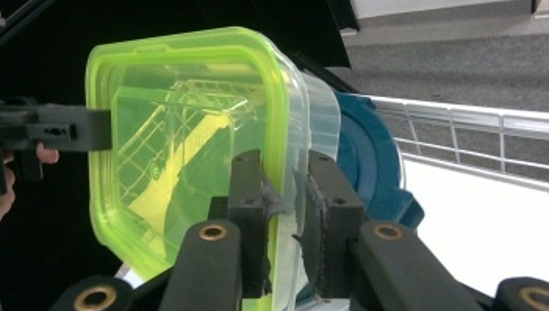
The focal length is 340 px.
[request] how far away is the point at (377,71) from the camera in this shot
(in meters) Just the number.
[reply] 1.624
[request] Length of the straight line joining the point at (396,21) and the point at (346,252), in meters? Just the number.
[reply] 1.834
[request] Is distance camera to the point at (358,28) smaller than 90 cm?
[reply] No
